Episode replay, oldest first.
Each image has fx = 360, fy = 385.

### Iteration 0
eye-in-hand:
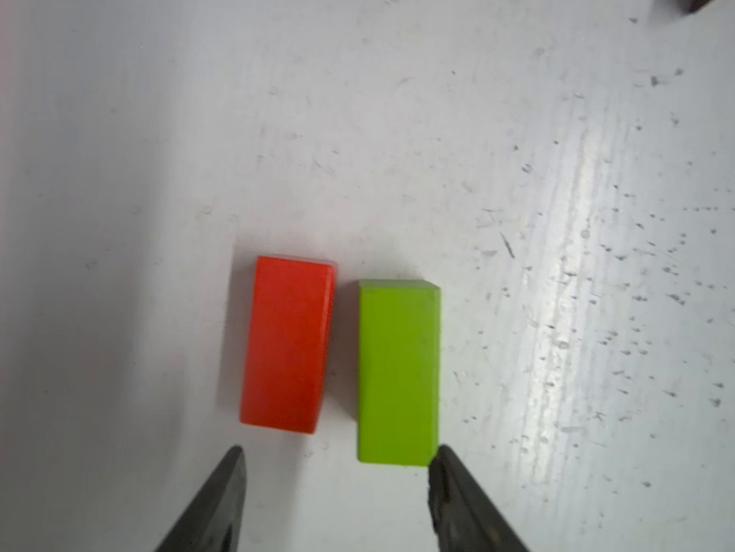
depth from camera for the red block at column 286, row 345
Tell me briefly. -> Its depth is about 13.3 centimetres.
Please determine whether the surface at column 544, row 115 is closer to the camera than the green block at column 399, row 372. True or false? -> false

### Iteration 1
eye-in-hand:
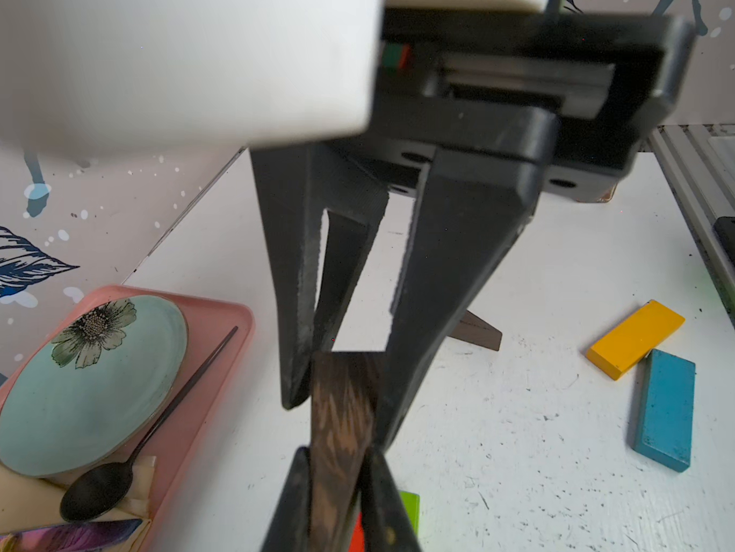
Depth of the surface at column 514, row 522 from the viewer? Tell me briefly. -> Roughly 28.6 centimetres from the viewpoint.
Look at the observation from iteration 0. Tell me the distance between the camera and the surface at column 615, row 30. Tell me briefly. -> Somewhere near 15.5 centimetres.
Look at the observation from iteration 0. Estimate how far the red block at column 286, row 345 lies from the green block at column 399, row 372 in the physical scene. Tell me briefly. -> Best guess: 4.2 centimetres.
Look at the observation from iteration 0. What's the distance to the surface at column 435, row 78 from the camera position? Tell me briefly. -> It's roughly 15.6 centimetres from the lens.
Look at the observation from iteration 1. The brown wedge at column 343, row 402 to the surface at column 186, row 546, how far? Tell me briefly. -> Estimated: 29.2 centimetres.
